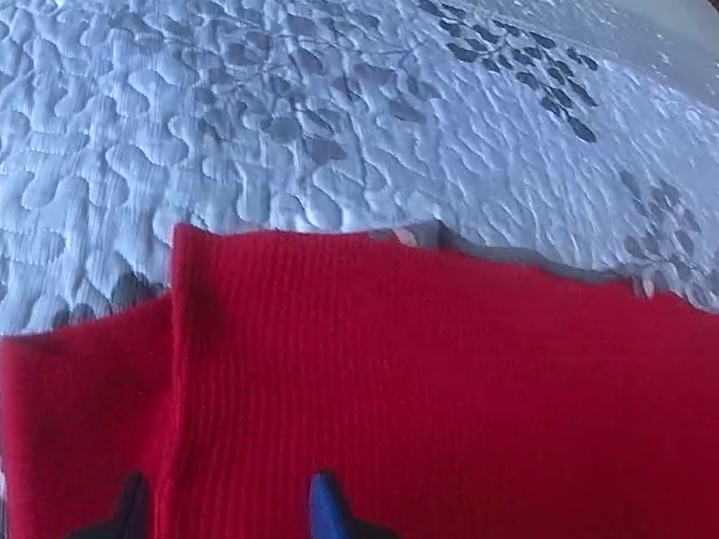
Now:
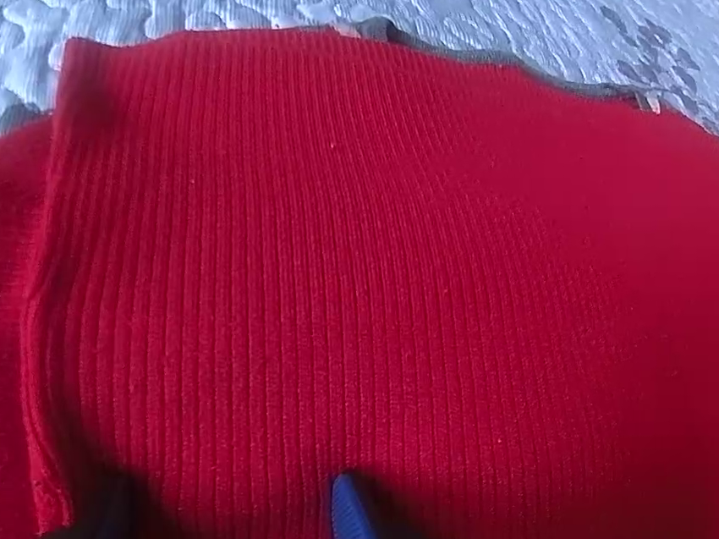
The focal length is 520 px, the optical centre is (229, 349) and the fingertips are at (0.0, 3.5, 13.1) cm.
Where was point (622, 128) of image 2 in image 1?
[618, 312]
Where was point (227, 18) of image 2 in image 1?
[308, 206]
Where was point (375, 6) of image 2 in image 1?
[429, 193]
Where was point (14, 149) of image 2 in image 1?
[137, 334]
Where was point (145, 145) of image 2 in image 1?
[247, 354]
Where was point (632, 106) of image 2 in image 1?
[629, 291]
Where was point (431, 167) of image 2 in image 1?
[466, 368]
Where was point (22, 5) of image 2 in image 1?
[123, 152]
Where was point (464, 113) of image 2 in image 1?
[493, 314]
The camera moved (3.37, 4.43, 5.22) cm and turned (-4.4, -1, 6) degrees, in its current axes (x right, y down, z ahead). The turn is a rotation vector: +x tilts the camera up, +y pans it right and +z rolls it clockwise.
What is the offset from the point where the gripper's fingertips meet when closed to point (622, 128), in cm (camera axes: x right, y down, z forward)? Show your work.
Match in image 1: (618, 312)
Lens distortion: too large to triangulate
Depth by eye ~ 17.1 cm
Right of the camera ~ 18.0 cm
Down from the camera ~ -10.1 cm
Offset = (right, down, depth) - fingertips = (18.0, -10.1, 17.1) - (0.0, 3.5, 13.1) = (18.0, -13.6, 4.0) cm
Between the fingers? no
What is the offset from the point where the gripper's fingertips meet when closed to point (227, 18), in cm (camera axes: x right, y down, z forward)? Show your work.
Match in image 1: (308, 206)
Lens distortion: too large to triangulate
Depth by eye ~ 18.4 cm
Right of the camera ~ -0.1 cm
Down from the camera ~ -13.7 cm
Offset = (right, down, depth) - fingertips = (-0.1, -13.7, 18.4) - (0.0, 3.5, 13.1) = (-0.1, -17.2, 5.3) cm
Between the fingers? no
